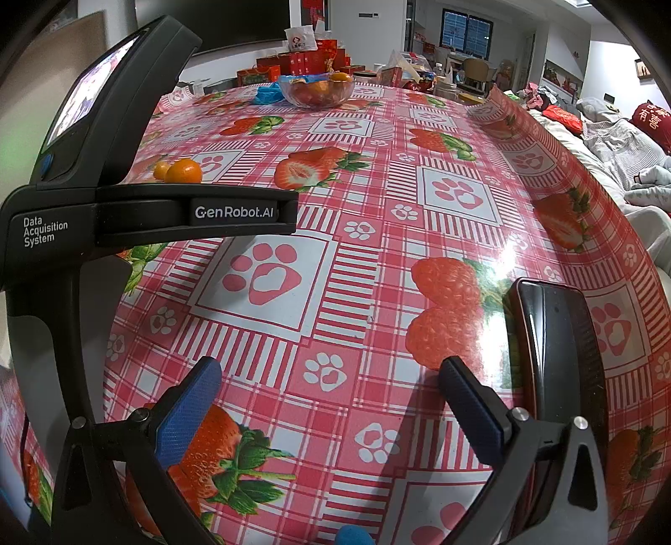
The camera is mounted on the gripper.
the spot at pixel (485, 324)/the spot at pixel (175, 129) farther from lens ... The spot at pixel (175, 129)
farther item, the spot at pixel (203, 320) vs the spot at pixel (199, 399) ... The spot at pixel (203, 320)
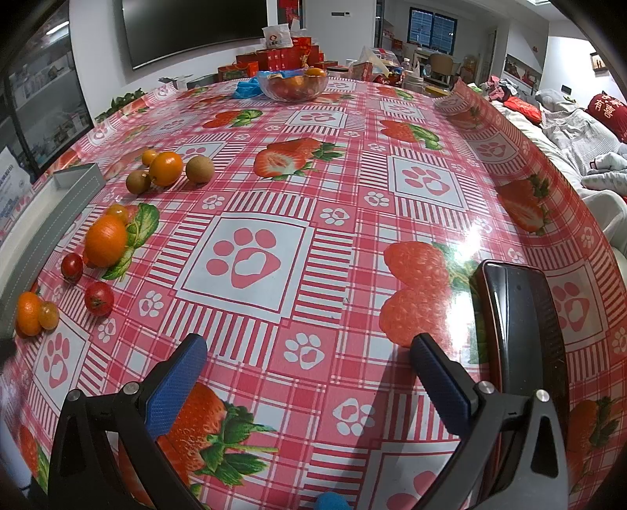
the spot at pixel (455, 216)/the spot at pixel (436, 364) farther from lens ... The spot at pixel (455, 216)
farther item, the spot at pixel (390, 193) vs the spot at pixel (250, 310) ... The spot at pixel (390, 193)
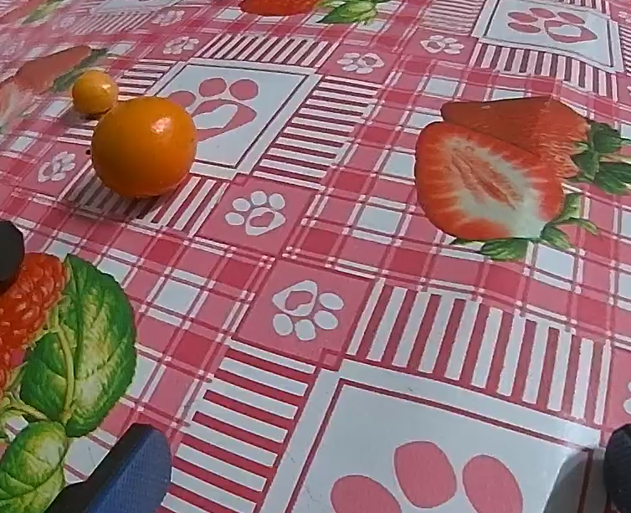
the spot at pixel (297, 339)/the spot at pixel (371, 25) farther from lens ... The spot at pixel (371, 25)
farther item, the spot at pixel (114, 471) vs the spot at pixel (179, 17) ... The spot at pixel (179, 17)
